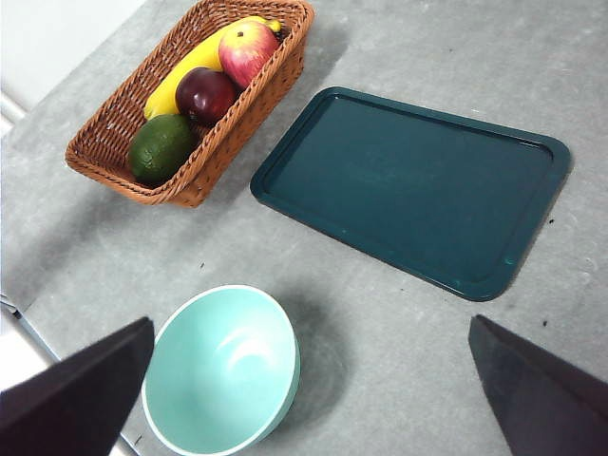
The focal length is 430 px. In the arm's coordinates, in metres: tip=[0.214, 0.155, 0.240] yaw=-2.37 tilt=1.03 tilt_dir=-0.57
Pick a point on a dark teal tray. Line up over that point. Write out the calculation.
Dark teal tray: pixel (444, 195)
Where the gripper would land: (422, 448)
Offset right in the picture ≈ 0.049 m
Offset up in the picture ≈ 0.195 m
Picture right, in the arm's axes = (cos(yaw), sin(yaw)) = (cos(-2.37), sin(-2.37)) = (-0.717, -0.697)
Picture up, in the arm's axes = (-sin(yaw), cos(yaw)) = (0.697, -0.717)
Move = offset right × picture right + offset up × picture up = 0.049 × (-0.717, -0.697) + 0.195 × (0.697, -0.717) = (0.101, -0.174) m
Target = tip + move = (0.214, 0.155) + (0.101, -0.174) = (0.315, -0.019) m
Length of the move = √(0.101² + (-0.174)²) = 0.201 m
Lined up before the move (within 0.02 m)? 0.201 ≥ 0.02, so no
